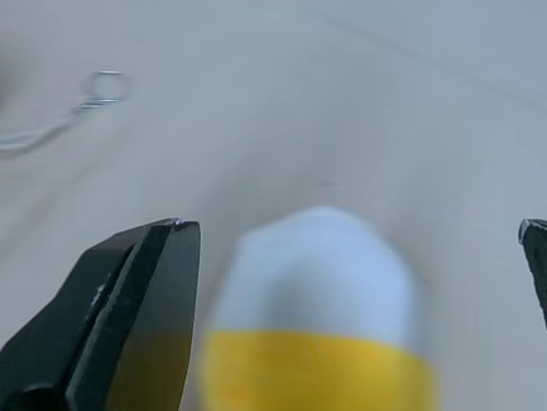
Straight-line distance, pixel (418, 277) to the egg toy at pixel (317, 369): 2.0 inches.
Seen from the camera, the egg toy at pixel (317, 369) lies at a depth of 5.7 inches.
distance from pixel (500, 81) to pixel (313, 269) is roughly 7.0 inches
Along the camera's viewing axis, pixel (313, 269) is 6.9 inches out.
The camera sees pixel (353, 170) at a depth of 8.3 inches.
